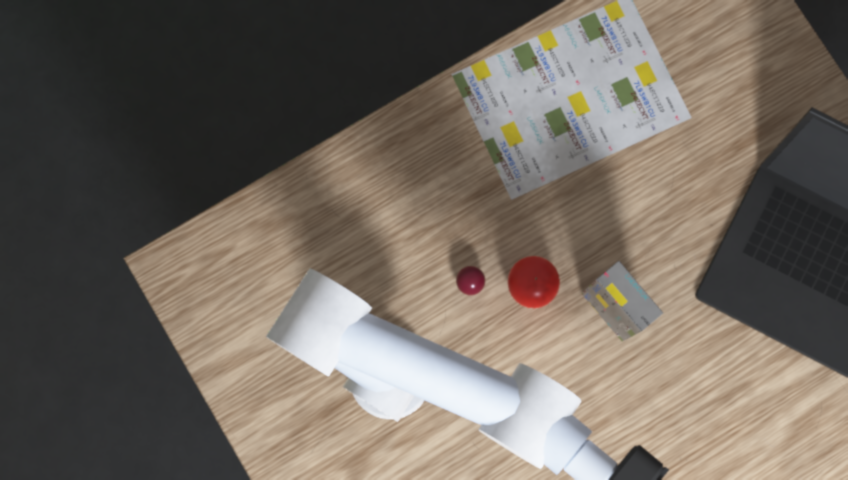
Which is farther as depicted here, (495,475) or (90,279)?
(90,279)

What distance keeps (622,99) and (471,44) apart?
0.87 m

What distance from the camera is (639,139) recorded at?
195.3 cm

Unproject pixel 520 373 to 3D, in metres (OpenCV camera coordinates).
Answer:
(0.116, 0.161, 1.583)

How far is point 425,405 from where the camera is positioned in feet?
6.20

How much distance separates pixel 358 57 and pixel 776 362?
1230mm

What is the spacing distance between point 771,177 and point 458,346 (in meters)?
0.52

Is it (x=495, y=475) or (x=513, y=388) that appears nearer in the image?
(x=513, y=388)

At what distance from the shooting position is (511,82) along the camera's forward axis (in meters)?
1.97

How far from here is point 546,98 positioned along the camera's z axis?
196.2 cm

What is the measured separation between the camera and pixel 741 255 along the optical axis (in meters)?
1.91

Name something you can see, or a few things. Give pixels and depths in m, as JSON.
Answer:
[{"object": "box", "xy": [622, 302], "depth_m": 1.744}]

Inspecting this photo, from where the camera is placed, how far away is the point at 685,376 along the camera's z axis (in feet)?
6.23

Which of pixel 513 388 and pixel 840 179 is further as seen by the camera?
pixel 840 179

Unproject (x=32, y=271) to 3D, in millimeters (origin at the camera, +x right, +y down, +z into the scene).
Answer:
(-806, 65, 2709)

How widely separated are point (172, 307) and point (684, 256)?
751 mm

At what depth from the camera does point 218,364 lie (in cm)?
189.9

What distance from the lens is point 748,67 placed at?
1.97 metres
